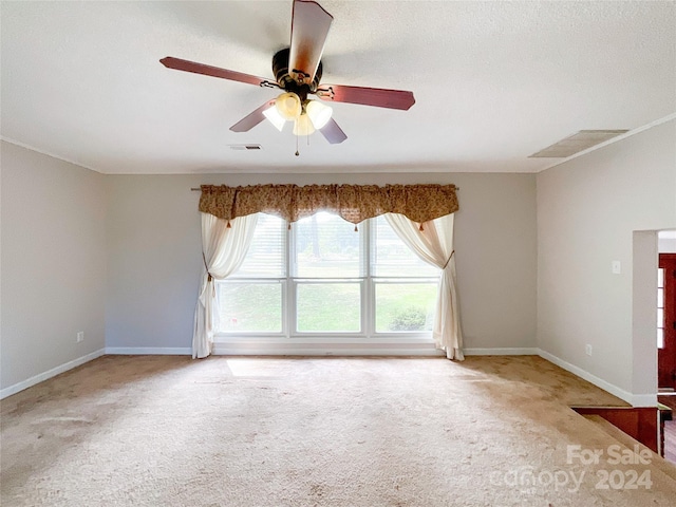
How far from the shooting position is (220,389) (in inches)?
120

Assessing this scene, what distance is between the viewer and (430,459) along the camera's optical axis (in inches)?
80.1

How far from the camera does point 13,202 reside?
294 centimetres

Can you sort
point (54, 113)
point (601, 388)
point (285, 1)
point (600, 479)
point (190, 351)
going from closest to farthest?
point (285, 1), point (600, 479), point (54, 113), point (601, 388), point (190, 351)

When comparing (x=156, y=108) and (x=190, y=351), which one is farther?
(x=190, y=351)

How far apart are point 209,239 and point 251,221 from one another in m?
0.61

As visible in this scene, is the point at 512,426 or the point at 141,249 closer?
the point at 512,426

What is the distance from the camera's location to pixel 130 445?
85.8 inches

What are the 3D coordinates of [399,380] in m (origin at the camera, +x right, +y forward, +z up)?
(0.67, 3.26, -1.38)

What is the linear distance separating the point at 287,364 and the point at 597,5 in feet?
12.7

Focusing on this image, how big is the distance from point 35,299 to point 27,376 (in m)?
0.78

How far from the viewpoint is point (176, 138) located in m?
2.87

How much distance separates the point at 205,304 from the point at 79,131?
2235 millimetres

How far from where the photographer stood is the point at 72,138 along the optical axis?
9.35 feet

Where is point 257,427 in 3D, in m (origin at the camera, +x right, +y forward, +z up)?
(-0.65, 2.40, -1.39)

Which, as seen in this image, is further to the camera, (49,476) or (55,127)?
(55,127)

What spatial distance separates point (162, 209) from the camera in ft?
13.4

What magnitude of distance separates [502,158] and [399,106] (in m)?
2.47

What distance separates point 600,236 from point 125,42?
164 inches

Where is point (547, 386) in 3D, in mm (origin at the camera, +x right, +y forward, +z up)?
(2170, 3109, -1372)

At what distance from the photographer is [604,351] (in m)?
3.04

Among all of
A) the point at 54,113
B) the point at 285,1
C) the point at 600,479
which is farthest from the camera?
the point at 54,113

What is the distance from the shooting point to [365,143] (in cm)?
299
